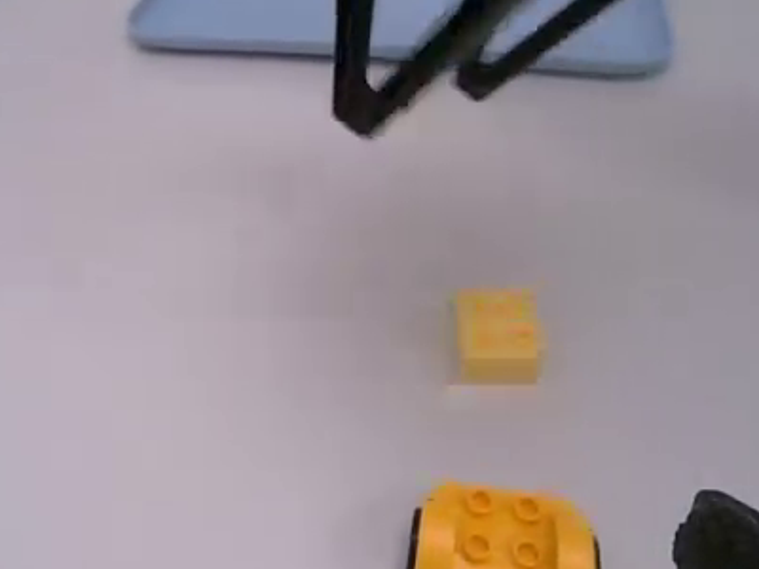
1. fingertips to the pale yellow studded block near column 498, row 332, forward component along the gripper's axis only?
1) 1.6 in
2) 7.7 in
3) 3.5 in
2)
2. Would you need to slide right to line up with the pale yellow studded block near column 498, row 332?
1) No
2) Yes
2)
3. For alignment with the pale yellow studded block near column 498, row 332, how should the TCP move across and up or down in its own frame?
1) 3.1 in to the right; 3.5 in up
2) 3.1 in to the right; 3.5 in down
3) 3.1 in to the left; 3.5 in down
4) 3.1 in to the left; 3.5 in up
2)
